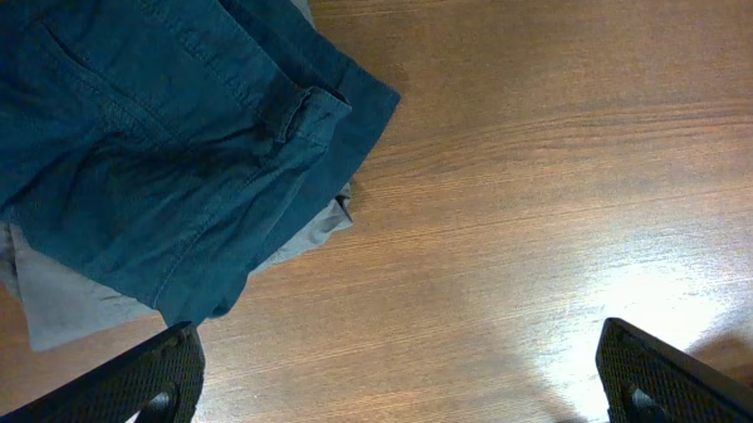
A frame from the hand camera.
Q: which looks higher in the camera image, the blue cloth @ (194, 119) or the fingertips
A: The blue cloth @ (194, 119) is higher in the camera image.
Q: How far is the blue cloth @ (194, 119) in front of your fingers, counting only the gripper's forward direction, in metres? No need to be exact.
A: 0.23 metres from the fingertips.
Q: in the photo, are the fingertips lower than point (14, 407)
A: No.
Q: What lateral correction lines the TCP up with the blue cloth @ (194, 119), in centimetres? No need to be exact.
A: 16 centimetres left to line up with the blue cloth @ (194, 119).
